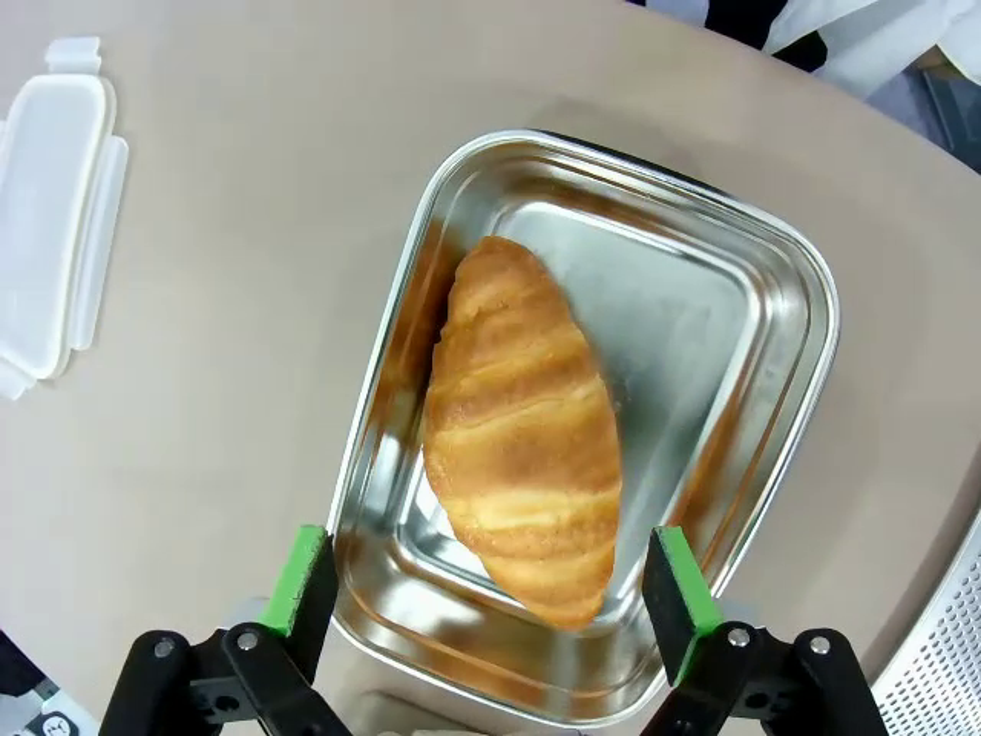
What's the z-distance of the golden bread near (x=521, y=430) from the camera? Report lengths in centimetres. 17.0 centimetres.
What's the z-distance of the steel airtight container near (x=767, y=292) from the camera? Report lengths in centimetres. 18.0 centimetres.
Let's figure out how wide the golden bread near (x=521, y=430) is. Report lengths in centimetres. Around 6.5 centimetres, I'd say.
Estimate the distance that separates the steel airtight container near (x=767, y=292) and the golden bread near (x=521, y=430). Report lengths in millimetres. Roughly 101 millimetres in a straight line.
